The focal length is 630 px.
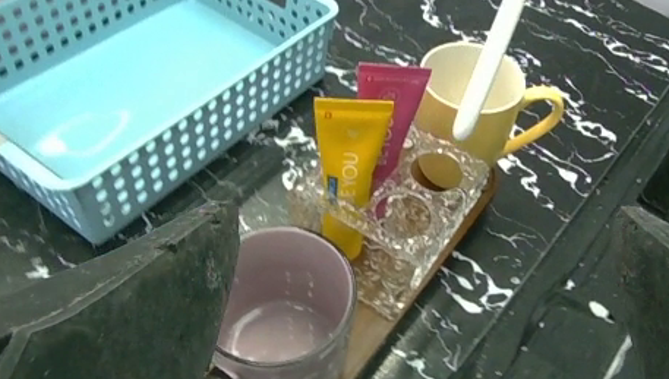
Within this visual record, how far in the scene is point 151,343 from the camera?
112mm

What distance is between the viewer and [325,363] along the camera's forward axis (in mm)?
358

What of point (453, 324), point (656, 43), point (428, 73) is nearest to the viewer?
point (428, 73)

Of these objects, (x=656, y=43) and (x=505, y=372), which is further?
(x=656, y=43)

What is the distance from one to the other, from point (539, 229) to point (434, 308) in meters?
0.127

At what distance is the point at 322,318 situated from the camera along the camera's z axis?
425 mm

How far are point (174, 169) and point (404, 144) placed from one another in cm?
19.3

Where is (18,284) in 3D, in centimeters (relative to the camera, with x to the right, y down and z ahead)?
(-22.0, 6.6, 49.1)

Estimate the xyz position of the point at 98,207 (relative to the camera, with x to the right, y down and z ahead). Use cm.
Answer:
(-16.3, 1.1, 48.0)

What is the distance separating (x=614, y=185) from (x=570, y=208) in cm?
6.1

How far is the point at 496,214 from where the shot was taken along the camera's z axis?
0.546 meters

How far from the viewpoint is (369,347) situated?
437mm

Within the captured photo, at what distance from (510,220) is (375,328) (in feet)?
0.565

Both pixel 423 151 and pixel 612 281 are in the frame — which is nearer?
pixel 423 151

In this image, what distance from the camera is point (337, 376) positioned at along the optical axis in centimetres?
39.7

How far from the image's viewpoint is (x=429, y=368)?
0.459 m

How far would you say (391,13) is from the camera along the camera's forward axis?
0.723 metres

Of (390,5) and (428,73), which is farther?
(390,5)

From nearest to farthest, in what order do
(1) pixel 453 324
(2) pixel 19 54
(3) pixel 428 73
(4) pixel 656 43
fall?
1. (3) pixel 428 73
2. (1) pixel 453 324
3. (2) pixel 19 54
4. (4) pixel 656 43

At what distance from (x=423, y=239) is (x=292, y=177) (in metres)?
0.193

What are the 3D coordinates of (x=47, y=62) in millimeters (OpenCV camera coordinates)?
(-261, -119, 621)

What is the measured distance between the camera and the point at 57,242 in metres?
0.514

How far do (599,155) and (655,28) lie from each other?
0.267m
